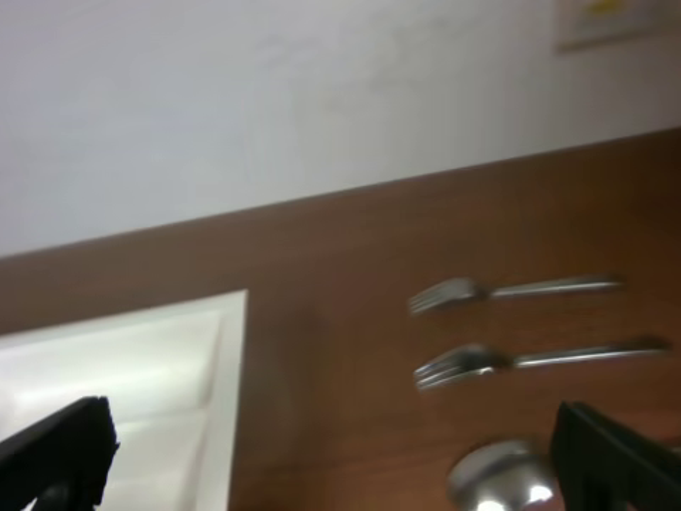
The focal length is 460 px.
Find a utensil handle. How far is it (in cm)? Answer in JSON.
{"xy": [649, 345], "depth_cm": 33.6}
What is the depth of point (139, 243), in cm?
61.0
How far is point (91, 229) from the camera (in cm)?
63.5
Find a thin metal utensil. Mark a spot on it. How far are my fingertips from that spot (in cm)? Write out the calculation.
Where the fingertips would meet: at (326, 422), depth ≈ 9.5 cm
Thin metal utensil: at (460, 290), depth ≈ 42.2 cm
Forward = object depth - fingertip depth = 42.2 - 9.5 = 32.7 cm
Right of the fingertips ≈ 12.2 cm
Down from the fingertips ≈ -0.1 cm
Distance = √(forward² + right² + down²) = √(32.7² + 12.2² + (-0.1)²) = 34.9 cm
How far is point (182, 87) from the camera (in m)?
0.55
